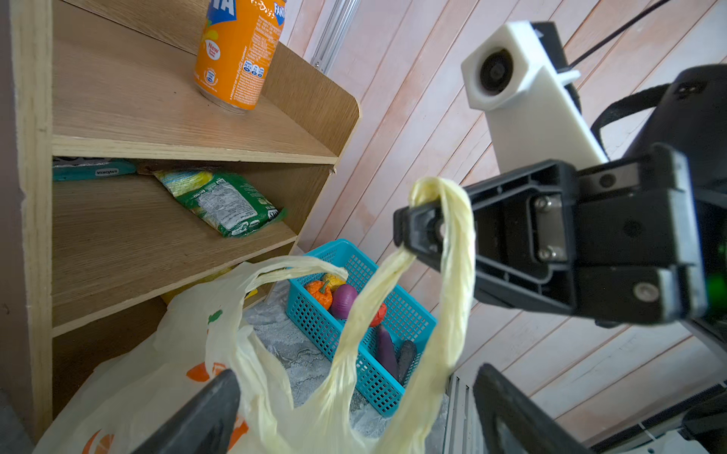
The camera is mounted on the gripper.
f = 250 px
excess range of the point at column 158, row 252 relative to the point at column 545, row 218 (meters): 0.166
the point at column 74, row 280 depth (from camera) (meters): 0.222
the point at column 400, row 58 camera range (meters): 0.598
